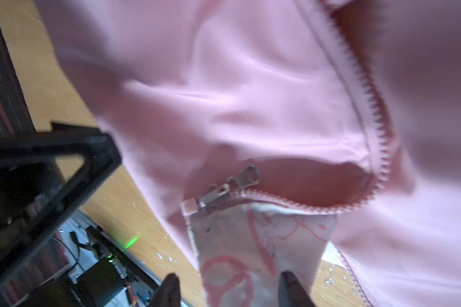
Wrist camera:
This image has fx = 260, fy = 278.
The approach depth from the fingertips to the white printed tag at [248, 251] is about 3.4 centimeters.
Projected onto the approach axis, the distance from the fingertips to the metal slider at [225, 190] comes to 5.5 centimeters.
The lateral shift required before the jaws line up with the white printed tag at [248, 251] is 1.4 centimeters right.
